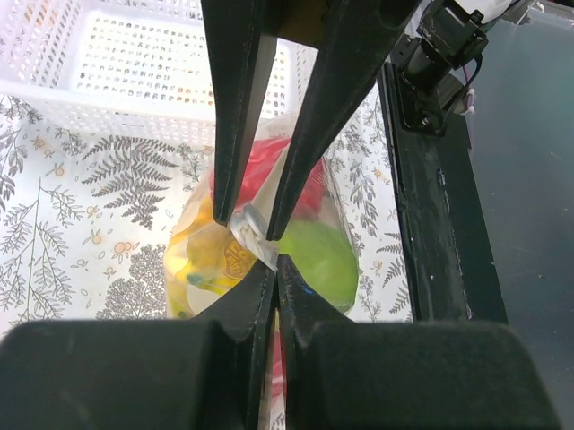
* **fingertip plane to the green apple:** 47 mm.
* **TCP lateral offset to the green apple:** Right by 27 mm.
